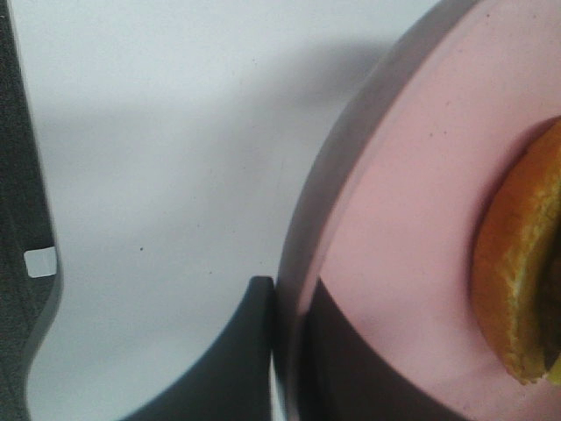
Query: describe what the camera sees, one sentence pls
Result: A close-up of a pale pink round dish with an orange-brown item in it, on a shiny light grey surface, with dark blurry gripper tips at the bottom edge.
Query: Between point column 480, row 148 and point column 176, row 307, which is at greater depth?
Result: point column 176, row 307
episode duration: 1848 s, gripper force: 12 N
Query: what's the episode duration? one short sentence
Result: The episode duration is 1848 s.
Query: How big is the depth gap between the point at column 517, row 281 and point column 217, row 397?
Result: around 6.0 cm
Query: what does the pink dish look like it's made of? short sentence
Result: It looks like smooth plastic or glazed ceramic.
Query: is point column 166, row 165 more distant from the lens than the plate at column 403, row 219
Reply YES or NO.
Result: YES
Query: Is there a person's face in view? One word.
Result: No
